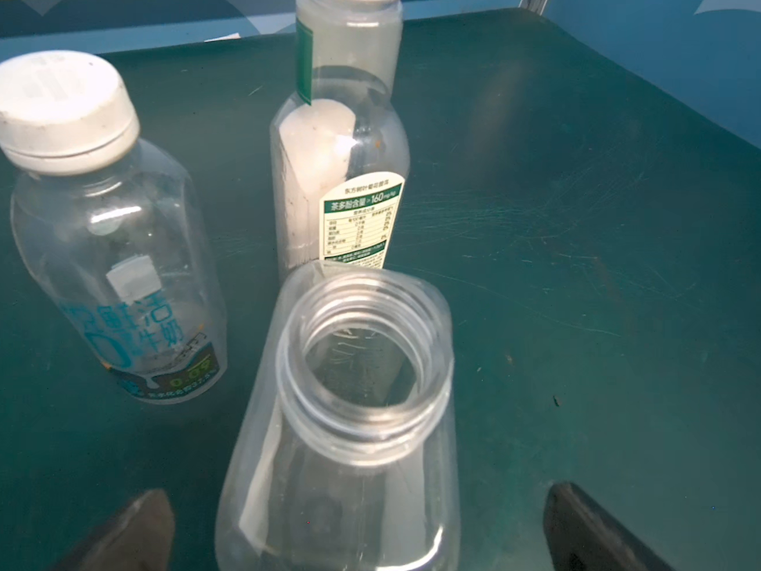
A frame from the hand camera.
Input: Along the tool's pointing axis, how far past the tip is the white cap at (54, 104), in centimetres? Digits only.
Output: 5.9
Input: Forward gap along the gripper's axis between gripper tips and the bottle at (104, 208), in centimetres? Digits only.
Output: 6.3
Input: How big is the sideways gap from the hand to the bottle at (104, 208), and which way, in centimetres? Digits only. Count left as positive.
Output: 8.4
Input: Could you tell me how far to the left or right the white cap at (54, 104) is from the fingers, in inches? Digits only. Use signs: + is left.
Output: 3.5
